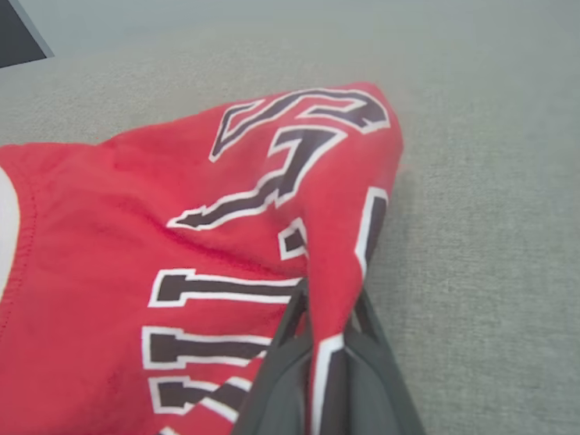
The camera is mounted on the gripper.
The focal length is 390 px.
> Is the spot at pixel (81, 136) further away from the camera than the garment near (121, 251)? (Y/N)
Y.
